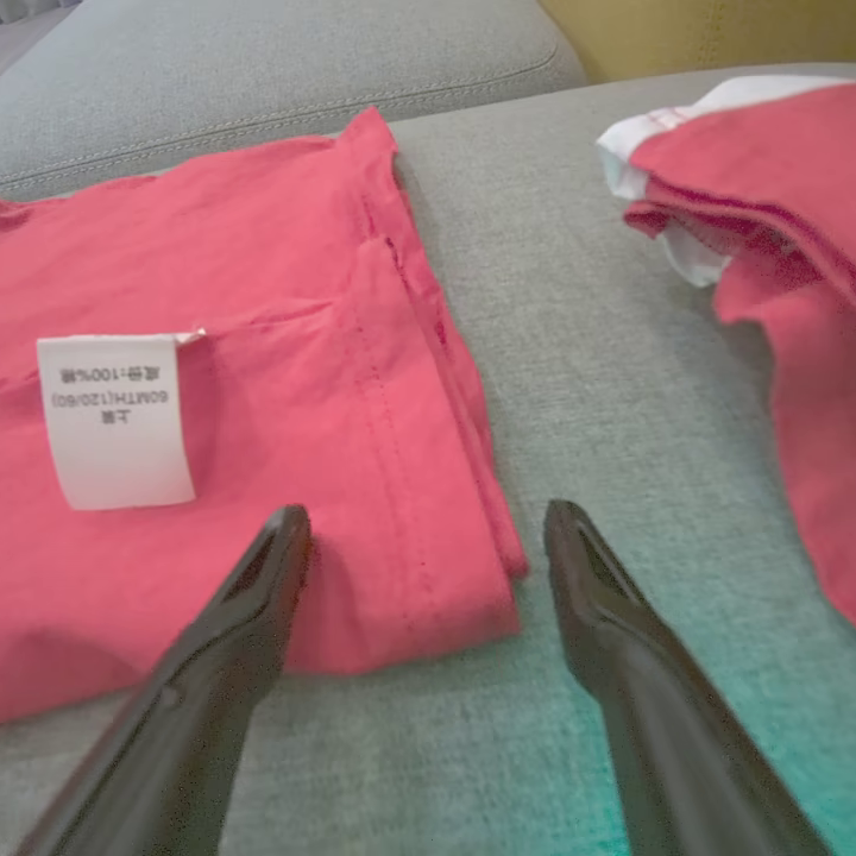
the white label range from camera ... 0.11 metres.
